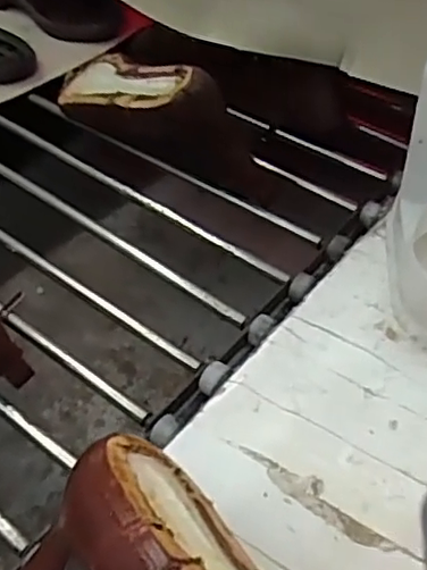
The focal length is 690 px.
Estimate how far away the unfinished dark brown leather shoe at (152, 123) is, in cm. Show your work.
Edge pixels: (62, 85), (262, 179)
True span parallel to the image plane ≈ 21.6 cm
Apparent span = √((262 − 62)² + (179 − 85)²) = 221 px
Depth = focal length × true span ÷ apparent span = 690 × 21.6 ÷ 221 = 67.4 cm
